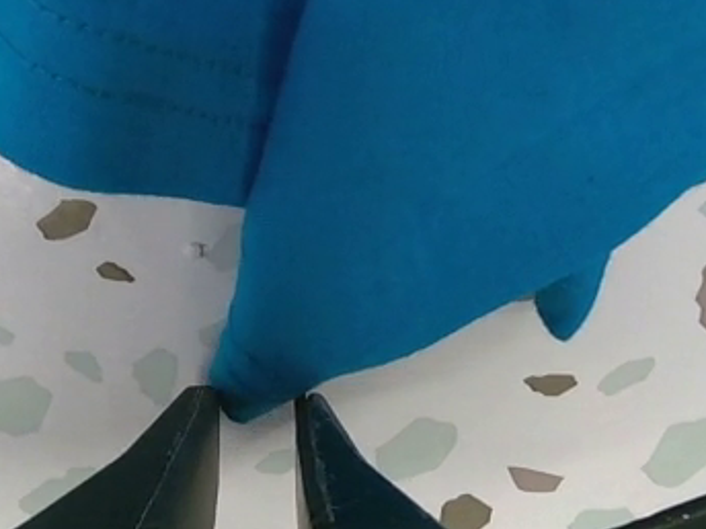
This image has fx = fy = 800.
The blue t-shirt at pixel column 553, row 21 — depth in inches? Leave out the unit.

3.8

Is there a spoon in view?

No, there isn't.

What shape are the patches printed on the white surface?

They are irregular, angular blobs, like chips of stone.

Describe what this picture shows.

Two dark gripper fingers are at the corner of a piece of blue fabric lying on a white surface with a green and brown speckled pattern.

